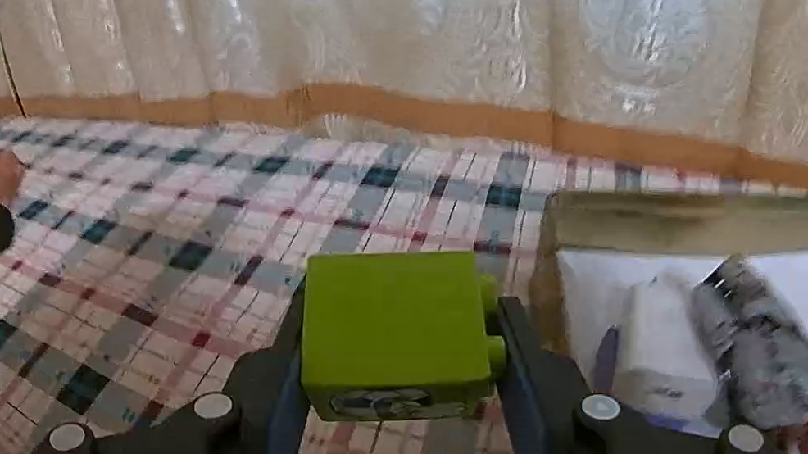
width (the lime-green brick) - 4 cm.
